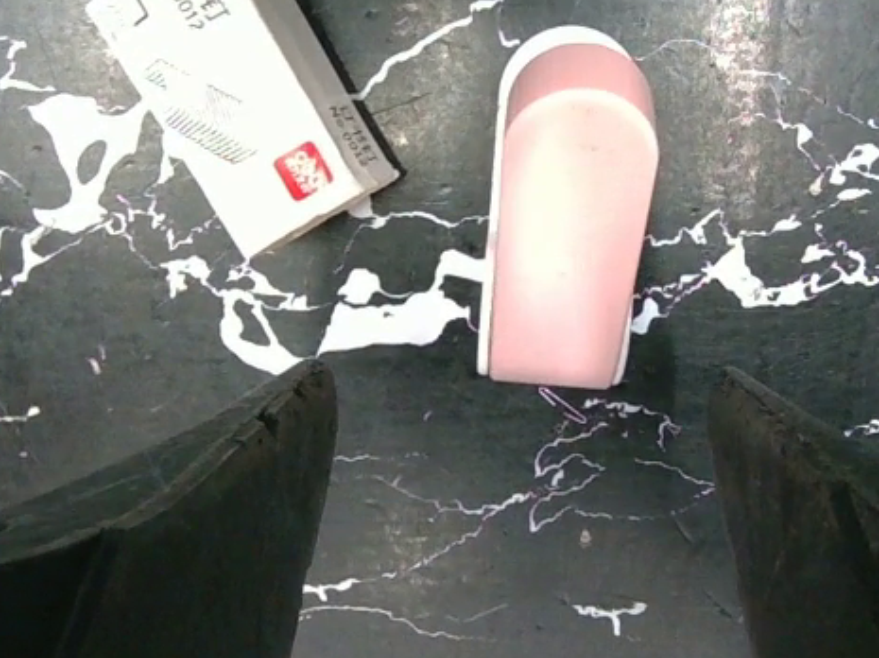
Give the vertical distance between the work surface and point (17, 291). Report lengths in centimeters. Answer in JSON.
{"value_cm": 0.0}
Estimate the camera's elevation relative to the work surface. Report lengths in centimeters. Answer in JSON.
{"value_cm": 16.6}
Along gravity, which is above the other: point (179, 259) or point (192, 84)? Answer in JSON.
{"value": "point (192, 84)"}
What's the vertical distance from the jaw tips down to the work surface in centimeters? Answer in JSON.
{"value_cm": 2.3}
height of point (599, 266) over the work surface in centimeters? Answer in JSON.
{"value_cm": 4.4}
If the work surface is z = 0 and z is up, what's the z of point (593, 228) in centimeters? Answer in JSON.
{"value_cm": 4.8}
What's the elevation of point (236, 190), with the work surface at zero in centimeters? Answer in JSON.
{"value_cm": 2.1}
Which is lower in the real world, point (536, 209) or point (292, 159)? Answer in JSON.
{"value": "point (292, 159)"}
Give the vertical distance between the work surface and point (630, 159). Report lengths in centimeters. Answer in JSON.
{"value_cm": 5.2}
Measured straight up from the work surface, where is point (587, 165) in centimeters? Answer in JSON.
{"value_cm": 5.2}
